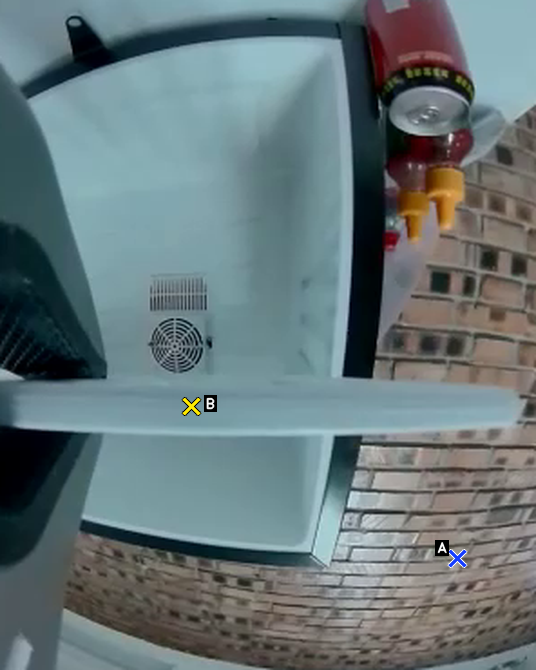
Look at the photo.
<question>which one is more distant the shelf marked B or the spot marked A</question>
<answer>The spot marked A</answer>
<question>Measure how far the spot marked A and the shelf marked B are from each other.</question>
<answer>96 cm</answer>
